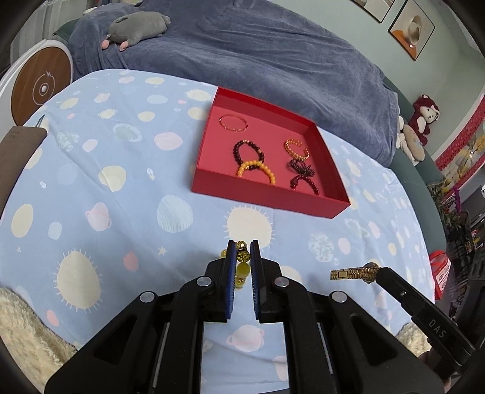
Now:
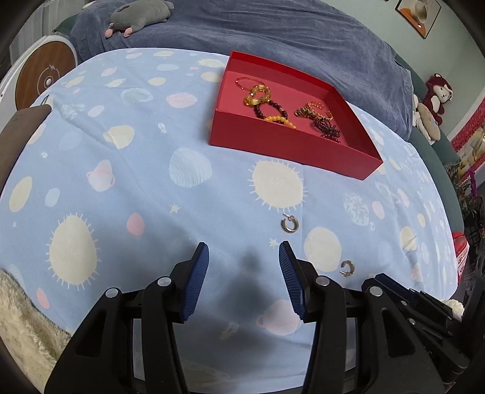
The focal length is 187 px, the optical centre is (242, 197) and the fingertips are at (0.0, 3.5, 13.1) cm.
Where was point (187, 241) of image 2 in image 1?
[173, 278]
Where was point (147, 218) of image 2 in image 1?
[140, 257]
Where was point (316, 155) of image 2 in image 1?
[287, 201]
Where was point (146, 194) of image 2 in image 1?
[139, 237]
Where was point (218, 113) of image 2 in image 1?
[199, 170]
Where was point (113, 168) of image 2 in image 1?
[109, 211]
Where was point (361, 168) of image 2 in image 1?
[330, 209]
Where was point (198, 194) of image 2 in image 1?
[181, 239]
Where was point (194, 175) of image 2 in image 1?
[178, 223]
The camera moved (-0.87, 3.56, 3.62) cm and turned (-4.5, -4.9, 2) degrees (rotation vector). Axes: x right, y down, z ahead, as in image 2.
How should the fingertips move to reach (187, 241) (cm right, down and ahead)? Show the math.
Same point in image 1: (173, 278)
Lens distortion: too large to triangulate
Depth by eye ≈ 14.5 cm
Right of the camera ≈ -4.5 cm
Down from the camera ≈ 3.6 cm
Offset = (right, down, depth) − fingertips = (-4.5, 3.6, 14.5) − (0.0, 3.5, 13.1) = (-4.5, 0.1, 1.4) cm
Is that point where the fingertips would close? maybe
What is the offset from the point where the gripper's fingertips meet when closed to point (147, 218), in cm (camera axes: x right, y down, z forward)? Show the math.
Same point in image 1: (140, 257)
Lens distortion: too large to triangulate
Depth by eye ≈ 14.4 cm
Right of the camera ≈ -8.2 cm
Down from the camera ≈ 1.8 cm
Offset = (right, down, depth) − fingertips = (-8.2, 1.8, 14.4) − (0.0, 3.5, 13.1) = (-8.2, -1.7, 1.3) cm
Is that point where the fingertips would close? no
